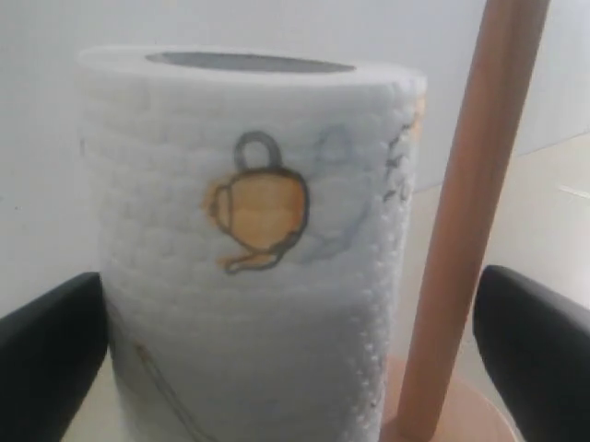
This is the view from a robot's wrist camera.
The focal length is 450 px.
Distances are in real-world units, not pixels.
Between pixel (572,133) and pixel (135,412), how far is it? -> Just about 1.230 m.
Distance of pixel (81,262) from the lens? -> Depth: 0.382 m.
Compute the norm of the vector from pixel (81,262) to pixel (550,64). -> About 0.874 m.
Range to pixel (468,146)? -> Estimated at 0.217 m.
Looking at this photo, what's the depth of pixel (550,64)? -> Close to 0.863 m.
